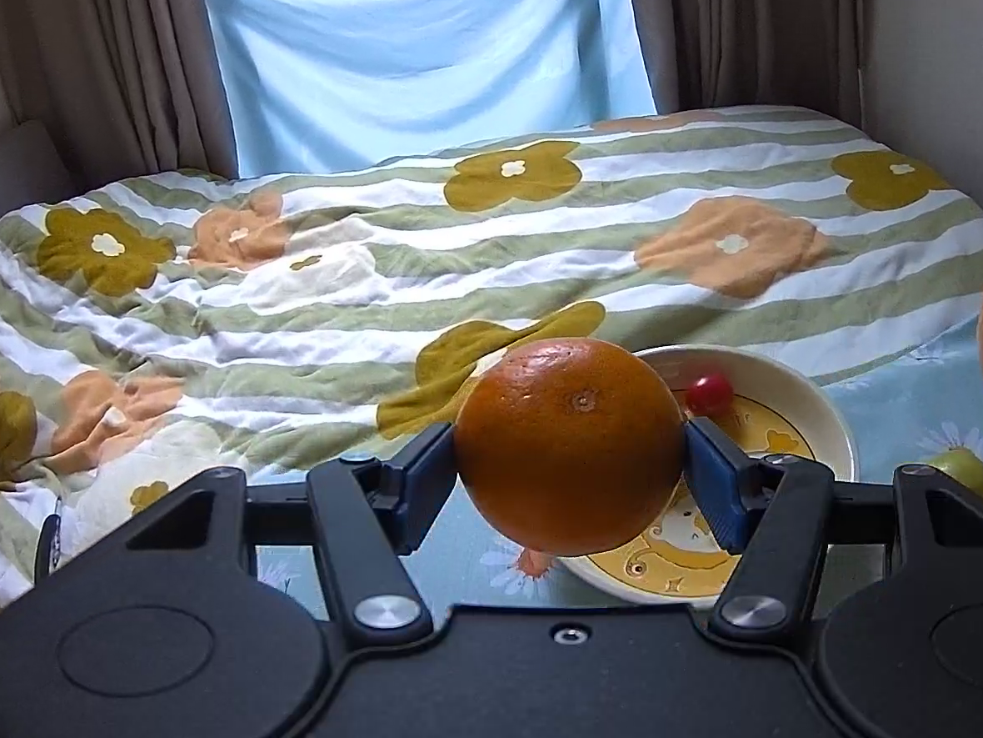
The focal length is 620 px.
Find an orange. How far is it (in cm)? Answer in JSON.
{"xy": [569, 434], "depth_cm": 12.8}
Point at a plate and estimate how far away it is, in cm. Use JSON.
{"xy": [781, 412], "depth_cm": 39.7}
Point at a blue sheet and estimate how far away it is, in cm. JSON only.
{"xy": [471, 20], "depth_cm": 146.3}
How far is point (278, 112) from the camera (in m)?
1.501
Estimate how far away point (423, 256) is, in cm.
100.0
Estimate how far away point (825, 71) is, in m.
1.448
